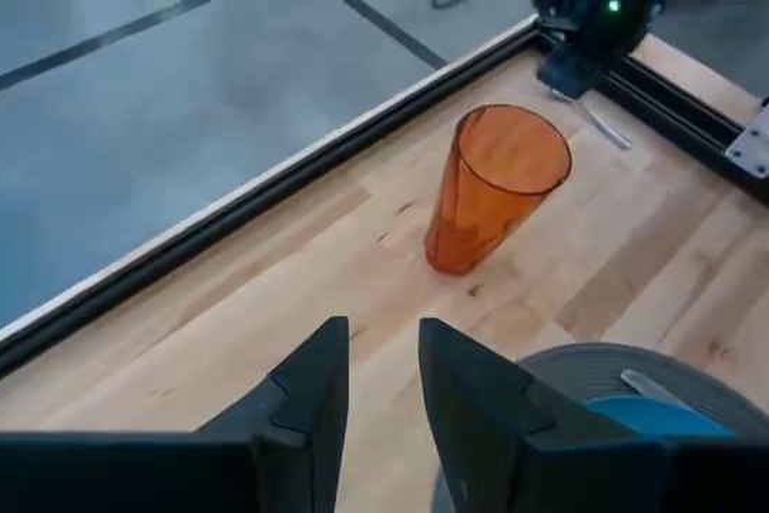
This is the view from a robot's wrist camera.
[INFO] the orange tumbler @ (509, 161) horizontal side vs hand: right
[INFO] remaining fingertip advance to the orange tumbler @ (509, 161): 12 inches
